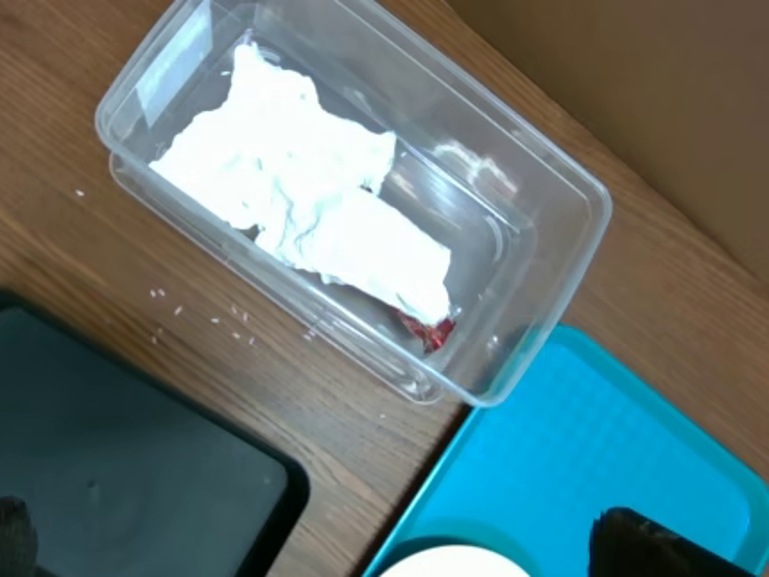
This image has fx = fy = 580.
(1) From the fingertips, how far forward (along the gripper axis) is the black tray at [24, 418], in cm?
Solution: 27.0
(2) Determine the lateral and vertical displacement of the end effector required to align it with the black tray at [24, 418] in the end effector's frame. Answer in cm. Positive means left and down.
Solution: 20.9, 17.0
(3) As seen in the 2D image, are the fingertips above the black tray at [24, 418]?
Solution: no
